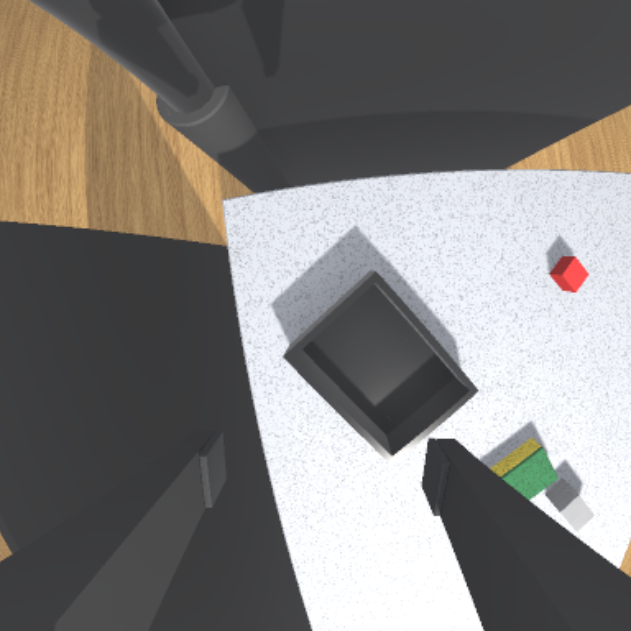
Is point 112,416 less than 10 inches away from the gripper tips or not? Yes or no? No.
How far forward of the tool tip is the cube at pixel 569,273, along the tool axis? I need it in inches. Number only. 10.0
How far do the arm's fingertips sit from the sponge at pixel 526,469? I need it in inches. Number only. 15.5
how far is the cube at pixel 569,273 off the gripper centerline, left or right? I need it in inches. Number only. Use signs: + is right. 10.6
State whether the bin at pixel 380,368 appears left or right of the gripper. right
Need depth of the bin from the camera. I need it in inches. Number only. 15.7
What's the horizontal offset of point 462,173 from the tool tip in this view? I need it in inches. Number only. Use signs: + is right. 5.8
